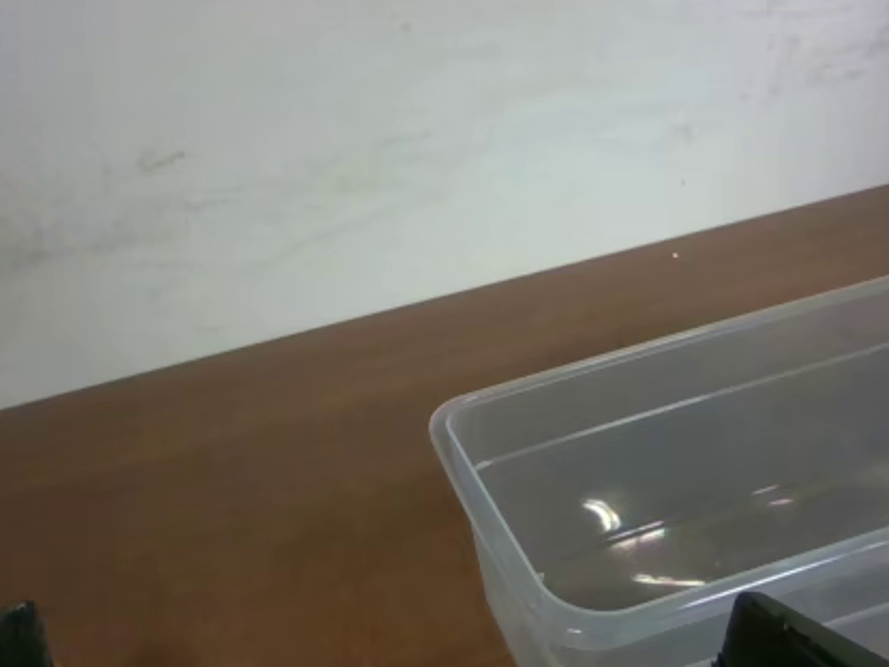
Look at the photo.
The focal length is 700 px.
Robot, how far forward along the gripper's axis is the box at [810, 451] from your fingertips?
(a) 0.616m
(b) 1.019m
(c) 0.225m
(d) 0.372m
c
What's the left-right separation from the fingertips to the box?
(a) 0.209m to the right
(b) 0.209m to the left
a
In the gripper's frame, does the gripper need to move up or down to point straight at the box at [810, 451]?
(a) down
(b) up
a
